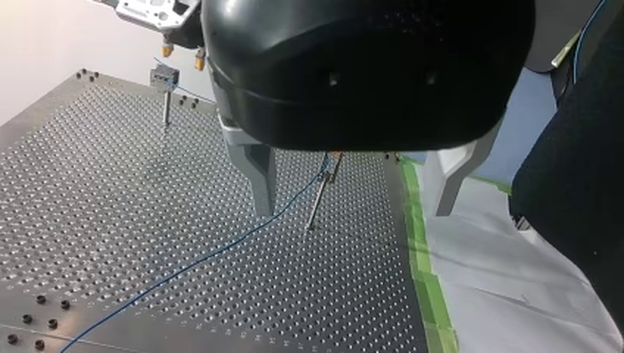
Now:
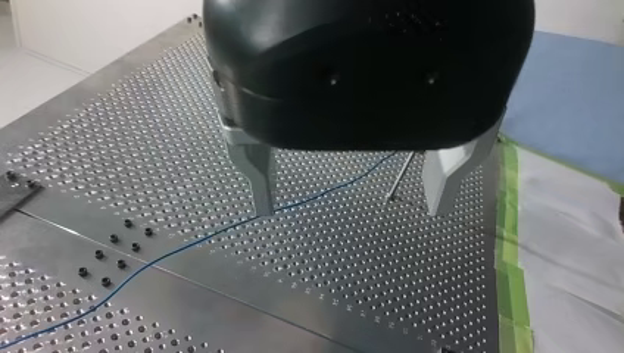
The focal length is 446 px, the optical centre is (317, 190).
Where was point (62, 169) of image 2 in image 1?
out of view
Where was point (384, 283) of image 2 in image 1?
[316, 311]
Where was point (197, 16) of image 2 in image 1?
[87, 71]
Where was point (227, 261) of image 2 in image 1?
[155, 320]
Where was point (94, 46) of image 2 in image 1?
out of view
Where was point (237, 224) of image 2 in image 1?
[160, 280]
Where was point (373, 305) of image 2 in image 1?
[308, 335]
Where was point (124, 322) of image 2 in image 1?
out of view
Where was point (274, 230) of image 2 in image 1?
[200, 279]
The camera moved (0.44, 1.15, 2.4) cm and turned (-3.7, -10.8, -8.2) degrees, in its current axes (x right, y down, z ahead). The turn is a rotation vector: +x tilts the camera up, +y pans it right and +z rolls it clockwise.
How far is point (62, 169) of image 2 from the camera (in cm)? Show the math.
In image 1: out of view, so can't triangulate
Depth by eye ≈ 63.8 cm
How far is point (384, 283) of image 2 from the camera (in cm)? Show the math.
In image 1: (316, 311)
Lens distortion: small
Corrected for the turn = (316, 311) rotated by (3.7, 10.8, 8.2) degrees = (385, 287)
Parallax in y = 287 - 283 = 4 px, too small to triangulate
Depth by eye ≈ 64.5 cm
